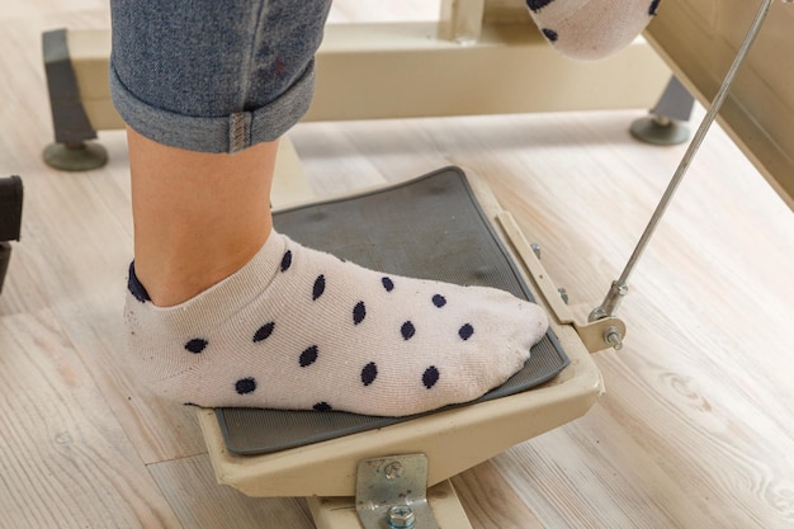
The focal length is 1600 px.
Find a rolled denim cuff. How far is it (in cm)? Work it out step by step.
Pixel: (214, 126)
Edge pixels: (126, 121), (306, 111)
Apparent span = sqrt((306 - 126)**2 + (121 - 111)**2) = 180 px
True span ~ 9.2 cm
Depth = focal length * true span / apparent span = 1600 * 9.2 / 180 = 81.8 cm
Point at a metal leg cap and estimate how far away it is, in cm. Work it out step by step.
Pixel: (75, 156)
Edge pixels: (45, 156), (107, 156)
Apparent span = 107 - 45 = 62 px
True span ~ 5.1 cm
Depth = focal length * true span / apparent span = 1600 * 5.1 / 62 = 131.6 cm
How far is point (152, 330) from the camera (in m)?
0.919
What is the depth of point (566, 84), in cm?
136.8
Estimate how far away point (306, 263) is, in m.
0.944
